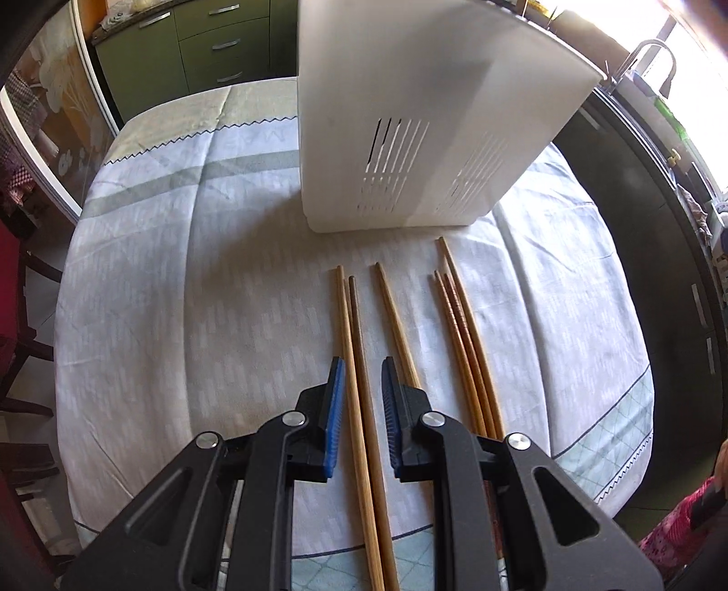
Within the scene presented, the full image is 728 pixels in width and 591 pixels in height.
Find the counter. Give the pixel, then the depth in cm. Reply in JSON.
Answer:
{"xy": [182, 282], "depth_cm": 15.9}

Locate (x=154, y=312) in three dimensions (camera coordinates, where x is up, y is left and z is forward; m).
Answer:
(-0.009, 0.138, 0.149)

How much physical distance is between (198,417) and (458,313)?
0.18 metres

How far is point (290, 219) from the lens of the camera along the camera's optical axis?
0.19 meters

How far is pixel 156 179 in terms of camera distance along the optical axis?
0.18 metres

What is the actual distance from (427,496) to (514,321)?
0.451 ft

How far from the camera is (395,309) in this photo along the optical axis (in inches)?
6.72

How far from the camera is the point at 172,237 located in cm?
16.8

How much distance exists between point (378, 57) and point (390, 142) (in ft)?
0.15

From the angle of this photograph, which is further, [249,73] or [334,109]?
[249,73]

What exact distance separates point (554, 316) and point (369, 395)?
0.547 feet

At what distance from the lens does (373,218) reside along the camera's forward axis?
0.18 m

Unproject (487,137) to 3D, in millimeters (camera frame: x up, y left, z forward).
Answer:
(79, -62, 112)

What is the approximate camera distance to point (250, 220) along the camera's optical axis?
0.18 meters

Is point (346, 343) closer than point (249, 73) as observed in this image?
Yes

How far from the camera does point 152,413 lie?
12.8 centimetres

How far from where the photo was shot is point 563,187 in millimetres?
265

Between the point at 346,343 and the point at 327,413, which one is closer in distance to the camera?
the point at 327,413
